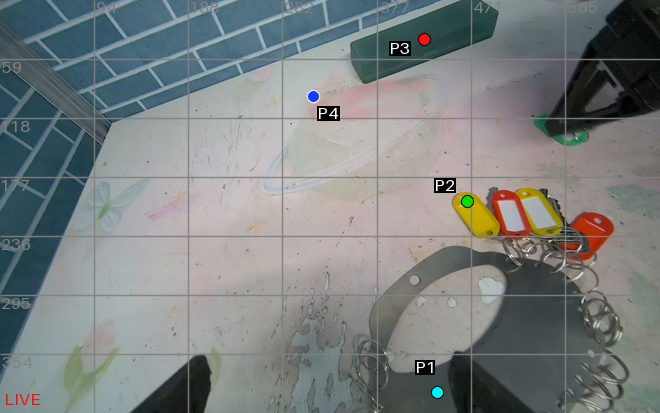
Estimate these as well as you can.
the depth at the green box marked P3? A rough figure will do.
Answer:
~36 centimeters
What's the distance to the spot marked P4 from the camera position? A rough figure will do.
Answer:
~39 centimeters
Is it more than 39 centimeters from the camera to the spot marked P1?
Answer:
no
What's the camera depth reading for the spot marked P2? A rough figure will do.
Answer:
~23 centimeters
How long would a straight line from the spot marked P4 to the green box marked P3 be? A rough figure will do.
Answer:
~17 centimeters
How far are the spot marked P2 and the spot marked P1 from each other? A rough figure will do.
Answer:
~15 centimeters
